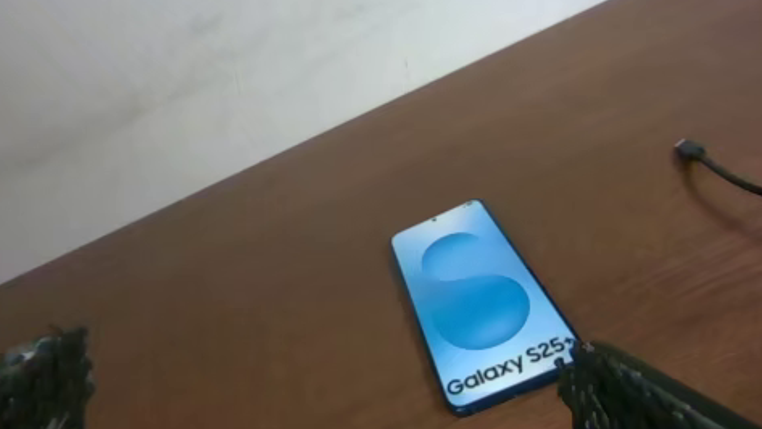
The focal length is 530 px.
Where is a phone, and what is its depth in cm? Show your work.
Pixel: (500, 334)
Edge pixels: (420, 327), (537, 281)
Span in the image = sqrt((537 - 420)**2 + (327 - 281)**2) = 126 px
True span ~ 7.5 cm
Depth = focal length * true span / span in the image = 530 * 7.5 / 126 = 31.5 cm
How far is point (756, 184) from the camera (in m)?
0.307
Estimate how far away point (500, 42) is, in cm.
62.0
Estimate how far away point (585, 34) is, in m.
0.562
